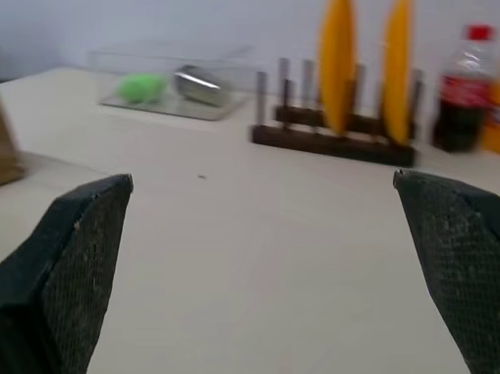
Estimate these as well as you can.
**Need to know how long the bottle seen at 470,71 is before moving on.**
about 6.0 inches

